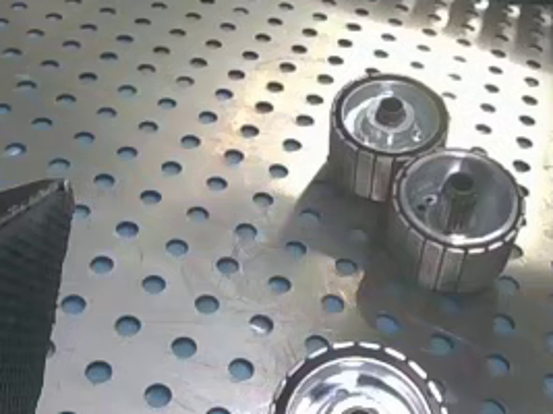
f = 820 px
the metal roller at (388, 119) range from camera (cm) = 24
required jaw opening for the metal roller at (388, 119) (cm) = 4
